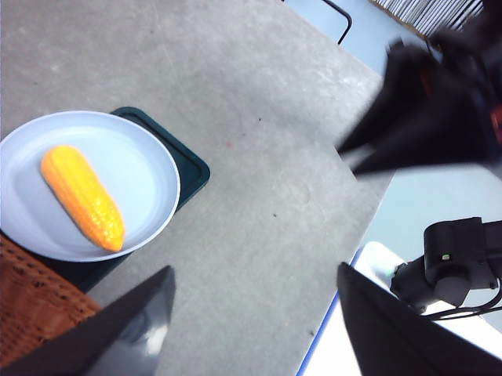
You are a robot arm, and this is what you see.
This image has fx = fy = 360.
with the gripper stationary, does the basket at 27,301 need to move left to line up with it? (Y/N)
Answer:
N.
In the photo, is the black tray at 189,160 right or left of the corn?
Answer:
right
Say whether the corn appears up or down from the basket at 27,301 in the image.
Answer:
up
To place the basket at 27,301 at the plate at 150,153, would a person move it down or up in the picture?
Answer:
up
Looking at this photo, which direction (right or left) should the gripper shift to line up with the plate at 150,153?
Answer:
left
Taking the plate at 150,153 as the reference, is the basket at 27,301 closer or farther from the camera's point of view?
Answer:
closer
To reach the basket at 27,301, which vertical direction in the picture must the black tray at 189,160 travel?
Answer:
down
